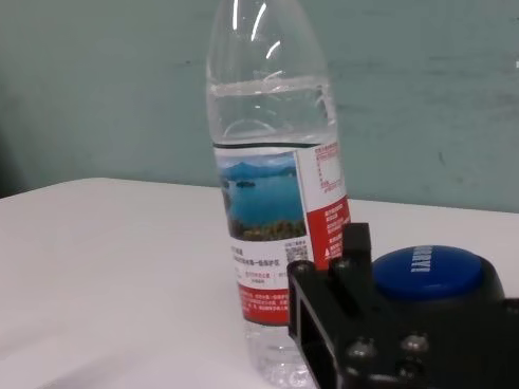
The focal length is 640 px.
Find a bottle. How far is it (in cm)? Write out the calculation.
Location: (272, 119)
Opposite edges: (215, 163), (339, 146)
Apparent size = sqrt((339 - 215)^2 + (163 - 146)^2) = 125 px
Physical size ≈ 6.0 cm
Depth = focal length * physical size / apparent size = 640 * 6.0 / 125 = 30.7 cm
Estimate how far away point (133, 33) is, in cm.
83.8
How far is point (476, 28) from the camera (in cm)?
54.2
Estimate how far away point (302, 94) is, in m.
0.30
